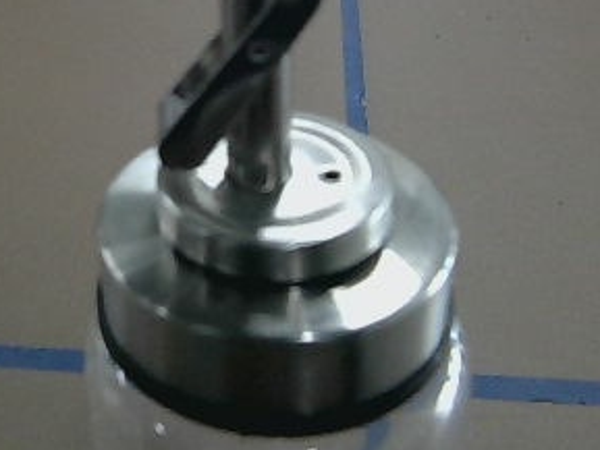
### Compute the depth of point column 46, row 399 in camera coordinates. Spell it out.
thirty-two centimetres

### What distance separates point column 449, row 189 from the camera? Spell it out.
forty-two centimetres

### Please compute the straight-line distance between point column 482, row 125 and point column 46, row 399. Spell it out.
twenty-four centimetres

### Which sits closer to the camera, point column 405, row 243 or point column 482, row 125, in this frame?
point column 405, row 243

